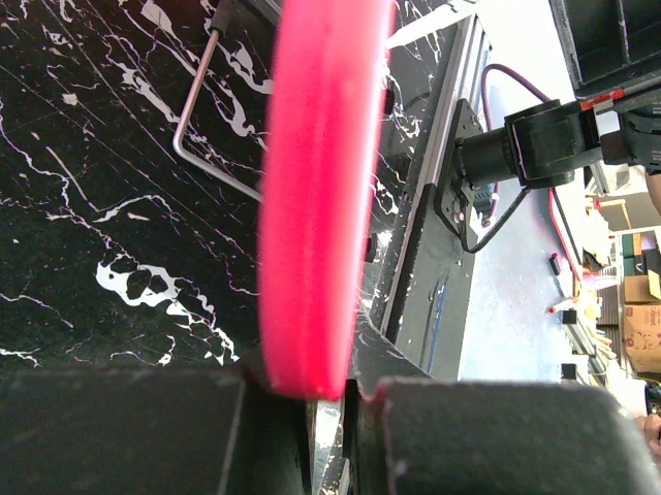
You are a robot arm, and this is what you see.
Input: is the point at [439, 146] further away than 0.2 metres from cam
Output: Yes.
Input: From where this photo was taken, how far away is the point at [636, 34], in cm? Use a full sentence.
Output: Relative to the camera, the point at [636, 34] sits at a depth of 20 centimetres.
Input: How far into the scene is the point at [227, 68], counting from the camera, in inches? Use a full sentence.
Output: The point at [227, 68] has a depth from the camera of 11 inches.
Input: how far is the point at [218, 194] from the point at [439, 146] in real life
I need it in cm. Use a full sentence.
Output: The direct distance between the point at [439, 146] and the point at [218, 194] works out to 32 centimetres.
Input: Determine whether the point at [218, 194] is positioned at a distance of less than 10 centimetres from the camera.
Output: No.
